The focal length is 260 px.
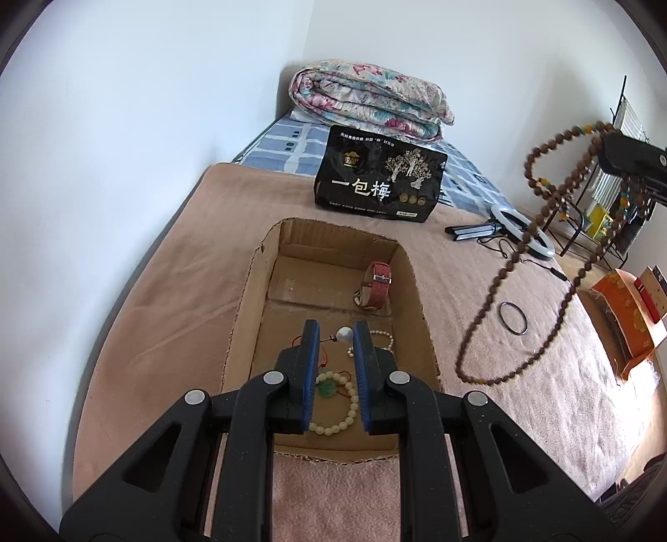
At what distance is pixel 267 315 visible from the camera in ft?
0.91

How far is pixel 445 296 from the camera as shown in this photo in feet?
1.20

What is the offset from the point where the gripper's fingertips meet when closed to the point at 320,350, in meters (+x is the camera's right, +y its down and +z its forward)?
(-0.015, 0.057, 0.130)

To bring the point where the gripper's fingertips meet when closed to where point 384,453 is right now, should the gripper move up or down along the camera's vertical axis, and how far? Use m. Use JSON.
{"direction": "down", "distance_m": 0.116}

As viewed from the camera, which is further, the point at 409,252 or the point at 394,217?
the point at 394,217

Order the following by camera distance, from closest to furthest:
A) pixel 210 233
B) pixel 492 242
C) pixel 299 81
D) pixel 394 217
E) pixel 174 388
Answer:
pixel 174 388, pixel 210 233, pixel 394 217, pixel 492 242, pixel 299 81

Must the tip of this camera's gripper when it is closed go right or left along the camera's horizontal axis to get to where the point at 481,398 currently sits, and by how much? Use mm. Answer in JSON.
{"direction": "right", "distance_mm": 46}

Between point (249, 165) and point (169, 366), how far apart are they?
1.702 feet

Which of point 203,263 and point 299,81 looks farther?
point 299,81

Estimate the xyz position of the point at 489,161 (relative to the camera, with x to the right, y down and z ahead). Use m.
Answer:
(1.131, -0.740, 1.529)

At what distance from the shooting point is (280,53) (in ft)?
2.35

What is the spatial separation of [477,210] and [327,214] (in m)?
0.51

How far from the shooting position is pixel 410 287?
0.941 ft

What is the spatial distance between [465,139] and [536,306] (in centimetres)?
147.5

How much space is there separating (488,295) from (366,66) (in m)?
1.01

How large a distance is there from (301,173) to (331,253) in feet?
1.05

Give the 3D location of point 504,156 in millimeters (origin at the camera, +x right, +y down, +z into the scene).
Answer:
(1253, -786, 1483)

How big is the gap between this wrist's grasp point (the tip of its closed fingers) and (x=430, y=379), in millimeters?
134

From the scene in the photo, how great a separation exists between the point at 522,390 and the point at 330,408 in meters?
0.28

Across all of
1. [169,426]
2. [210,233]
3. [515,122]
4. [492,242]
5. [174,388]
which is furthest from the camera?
[515,122]

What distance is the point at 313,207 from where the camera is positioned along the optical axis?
0.47 m

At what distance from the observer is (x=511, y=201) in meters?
1.73

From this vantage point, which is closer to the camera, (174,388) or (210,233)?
(174,388)

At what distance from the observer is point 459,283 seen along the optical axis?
39.6cm

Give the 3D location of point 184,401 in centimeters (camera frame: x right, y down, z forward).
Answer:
(-4.7, 4.3, 6.1)

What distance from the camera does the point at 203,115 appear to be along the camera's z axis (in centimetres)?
38.5

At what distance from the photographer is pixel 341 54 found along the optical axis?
3.661 ft
